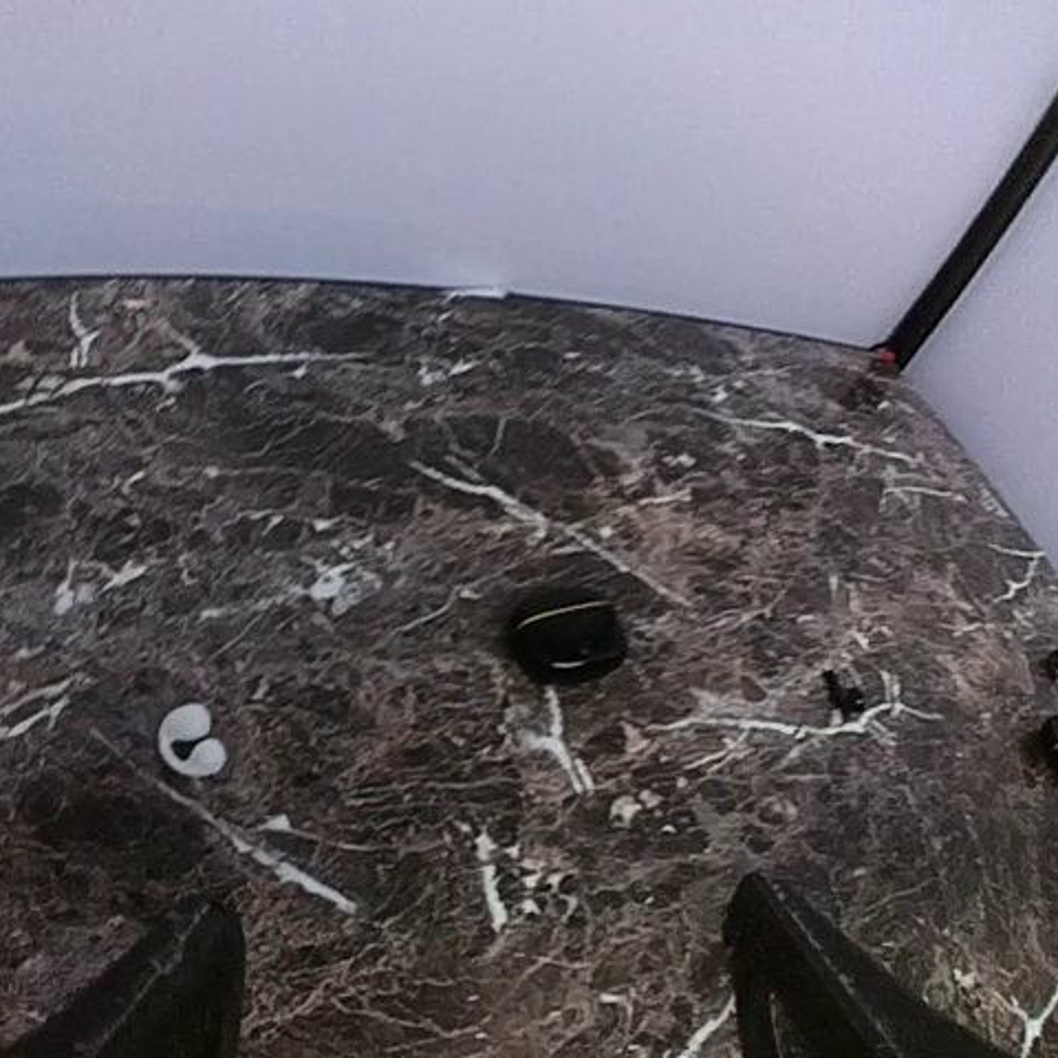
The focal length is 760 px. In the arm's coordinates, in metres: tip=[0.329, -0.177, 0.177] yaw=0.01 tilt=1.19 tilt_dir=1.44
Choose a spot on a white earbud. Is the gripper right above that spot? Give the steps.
White earbud: pixel (188, 721)
Where the gripper would land: (315, 1025)
Error right in the picture: about -0.058 m
Error up in the picture: about 0.102 m
Picture right, in the arm's axes = (cos(yaw), sin(yaw)) = (cos(0.01), sin(0.01)) = (1.000, 0.010)
Picture up, in the arm's axes = (-sin(yaw), cos(yaw)) = (-0.010, 1.000)
Move = error right * picture right + error up * picture up = -0.058 * (1.000, 0.010) + 0.102 * (-0.010, 1.000) = (-0.059, 0.101) m
Goal = tip + move = (0.329, -0.177) + (-0.059, 0.101) = (0.270, -0.076) m
Length of the move = sqrt((-0.059)^2 + 0.101^2) = 0.117 m
Lined up (within 0.02 m)? 0.117 >= 0.02, so no
